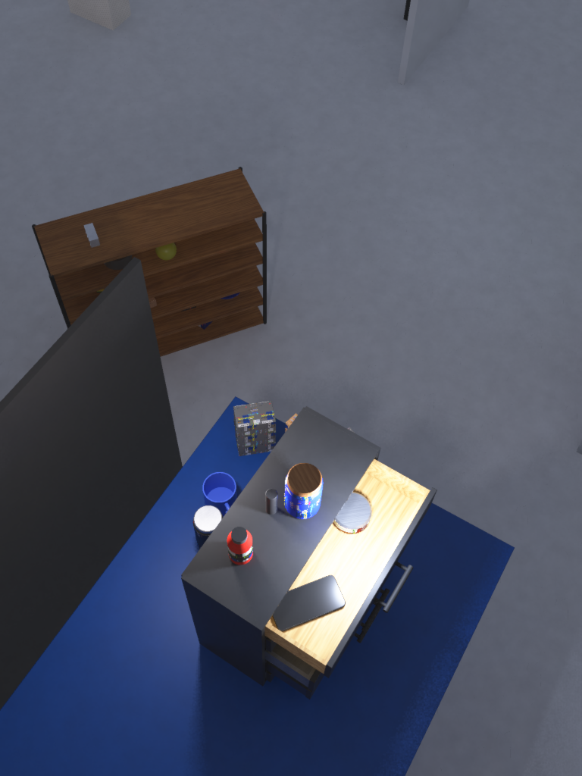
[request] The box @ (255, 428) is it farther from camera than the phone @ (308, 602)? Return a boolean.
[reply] true
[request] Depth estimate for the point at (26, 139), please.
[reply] Approximately 13.4 ft.
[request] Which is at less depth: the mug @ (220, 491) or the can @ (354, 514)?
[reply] Pretty sure it's the can.
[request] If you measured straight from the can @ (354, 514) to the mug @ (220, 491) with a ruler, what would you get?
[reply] approx 1.9 ft
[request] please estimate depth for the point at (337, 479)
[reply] Approximately 5.5 ft.
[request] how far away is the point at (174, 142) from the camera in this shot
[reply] About 13.4 ft.
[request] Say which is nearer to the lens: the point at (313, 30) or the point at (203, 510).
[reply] The point at (203, 510) is the nearer one.
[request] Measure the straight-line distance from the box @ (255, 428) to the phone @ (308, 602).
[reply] Estimated: 2.0 ft.
